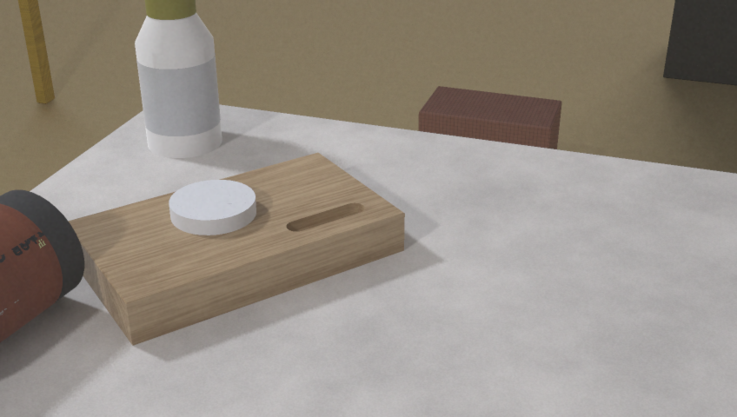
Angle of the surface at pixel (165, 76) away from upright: 0 degrees
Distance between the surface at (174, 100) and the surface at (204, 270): 6.8 inches
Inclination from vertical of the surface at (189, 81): 0 degrees
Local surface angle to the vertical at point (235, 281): 0 degrees
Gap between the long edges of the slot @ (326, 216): 0.4 inches
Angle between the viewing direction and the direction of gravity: 61 degrees
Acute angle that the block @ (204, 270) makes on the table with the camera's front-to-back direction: 57 degrees
